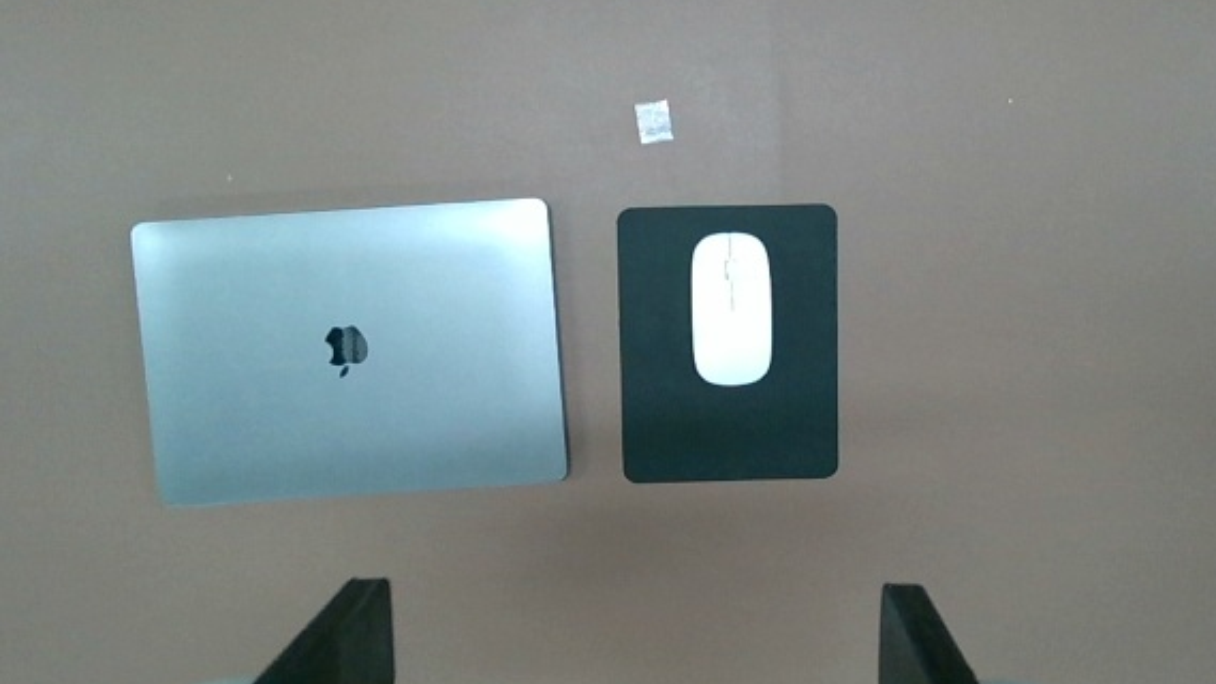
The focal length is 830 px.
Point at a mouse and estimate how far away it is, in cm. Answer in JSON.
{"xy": [729, 278], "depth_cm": 61.7}
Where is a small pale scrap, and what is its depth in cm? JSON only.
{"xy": [652, 114], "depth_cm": 60.9}
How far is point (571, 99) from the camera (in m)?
0.61
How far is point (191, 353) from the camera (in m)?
0.60
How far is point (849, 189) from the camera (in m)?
0.62
